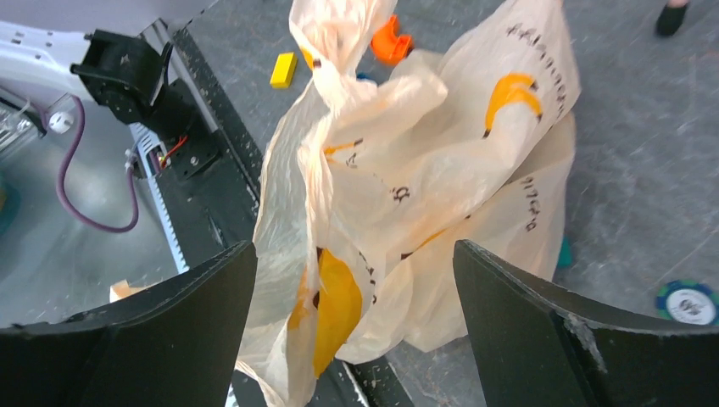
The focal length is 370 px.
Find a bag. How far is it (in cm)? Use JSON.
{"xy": [415, 163], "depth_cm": 21.1}
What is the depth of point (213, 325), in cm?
10.5
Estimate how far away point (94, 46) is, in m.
0.41
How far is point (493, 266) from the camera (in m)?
0.11
